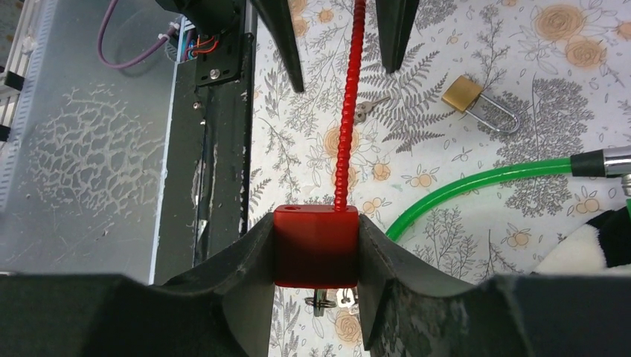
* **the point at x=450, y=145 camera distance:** 31.2 centimeters.
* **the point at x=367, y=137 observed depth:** 34.4 centimeters.
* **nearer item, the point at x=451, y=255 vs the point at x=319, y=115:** The point at x=451, y=255.
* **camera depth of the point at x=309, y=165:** 35.9 centimeters.
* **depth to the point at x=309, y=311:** 31.8 centimeters.
